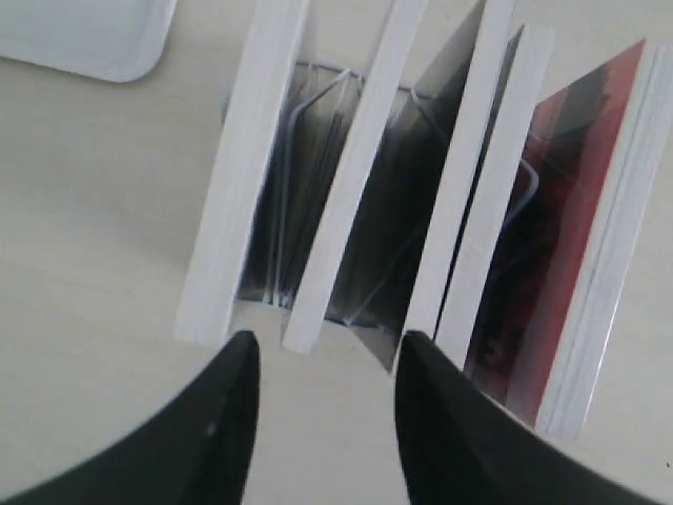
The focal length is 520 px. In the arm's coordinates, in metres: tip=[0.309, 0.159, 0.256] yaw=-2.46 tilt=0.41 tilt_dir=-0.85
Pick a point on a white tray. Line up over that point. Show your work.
White tray: at (101, 39)
Going straight down, the gripper lands at: (332, 333)
Offset right in the picture ≈ -0.180 m
Offset up in the picture ≈ 0.190 m
Picture right, in the arm's axes = (cos(yaw), sin(yaw)) = (cos(-2.46), sin(-2.46)) = (-0.777, -0.630)
Picture up, in the arm's axes = (-sin(yaw), cos(yaw)) = (0.630, -0.777)
Move = offset right × picture right + offset up × picture up = -0.180 × (-0.777, -0.630) + 0.190 × (0.630, -0.777) = (0.260, -0.034) m
Target = tip + move = (0.309, 0.159) + (0.260, -0.034) = (0.569, 0.125) m
Distance to move = √(0.260² + (-0.034)²) = 0.262 m
Lined up already (within 0.02 m)? 0.262 ≥ 0.02, so no
